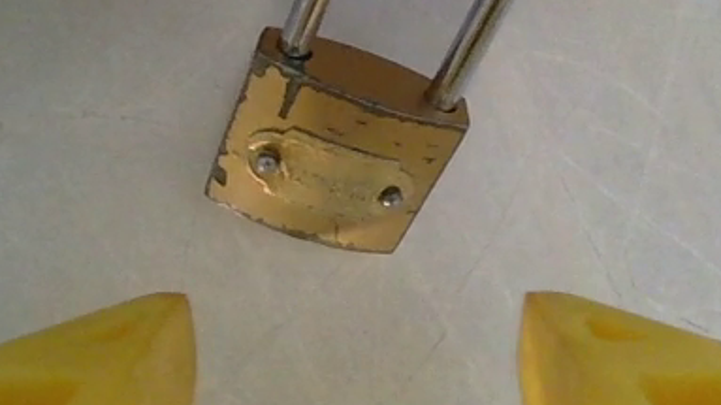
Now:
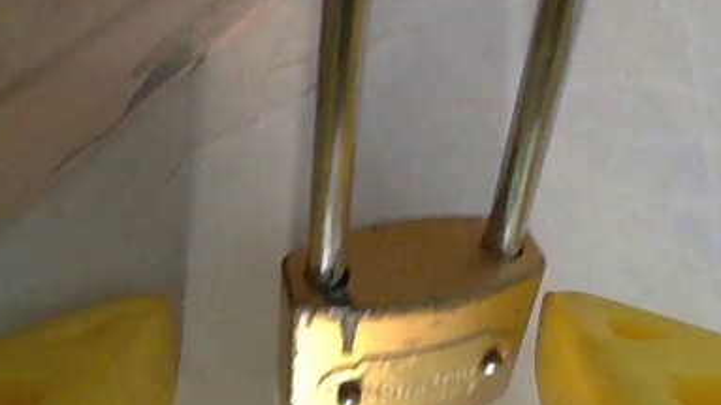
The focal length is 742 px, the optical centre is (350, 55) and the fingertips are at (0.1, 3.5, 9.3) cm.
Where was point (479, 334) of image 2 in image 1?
[391, 159]
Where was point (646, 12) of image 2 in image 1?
[641, 28]
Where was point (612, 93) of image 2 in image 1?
[584, 77]
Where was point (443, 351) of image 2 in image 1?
[357, 158]
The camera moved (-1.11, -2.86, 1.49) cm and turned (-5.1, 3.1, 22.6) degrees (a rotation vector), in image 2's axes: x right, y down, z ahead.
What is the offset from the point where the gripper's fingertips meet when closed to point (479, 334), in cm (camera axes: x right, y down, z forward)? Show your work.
Same point in image 1: (391, 159)
Lens distortion: small
Corrected for the turn = (391, 159) rotated by (5.1, -3.1, -22.6) degrees = (375, 78)
Shift in y = 78 - 334 = -256 px
Pixels from centre = 78 - 55 = 23 px
Depth = (focal length × move down - pixels from centre × move ahead) / shift = (742 × (-2.86) - 23 × 1.49) / (-256) = (-2122.12 - 34.27) / (-256) = -2156.39 / (-256) = 8.4 cm
Right of the camera = (x - centre x) × depth / focal length = (479 - 350) × 8.4 / 742 = 1.5 cm
Down from the camera = (y - centre y) × depth / focal length = (334 - 55) × 8.4 / 742 = 3.2 cm
From the fingertips = (right, down, depth) - fingertips = (1.5, 3.2, 8.4) - (0.1, 3.5, 9.3) = (1.4, -0.3, -0.9) cm
If I closed now, would that point be between the fingertips? yes
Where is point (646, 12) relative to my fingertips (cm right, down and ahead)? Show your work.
Same point in image 1: (641, 28)
Lens distortion: small
Corrected for the turn = (641, 28) rotated by (5.1, -3.1, -22.6) degrees = (555, -138)
Shift in y = -138 - 12 = -150 px
Pixels from centre = -138 - 55 = -193 px
Depth = (focal length × move down - pixels from centre × move ahead) / shift = (742 × (-2.86) - (-193) × 1.49) / (-150) = (-2122.12 - (-287.57)) / (-150) = -1834.55 / (-150) = 12.2 cm
Right of the camera = (x - centre x) × depth / focal length = (646 - 350) × 12.2 / 742 = 4.9 cm
Down from the camera = (y - centre y) × depth / focal length = (12 - 55) × 12.2 / 742 = -0.7 cm
From the fingertips = (right, down, depth) - fingertips = (4.9, -0.7, 12.2) - (0.1, 3.5, 9.3) = (4.8, -4.2, 2.9) cm
If I closed now, would that point be between the fingertips? no
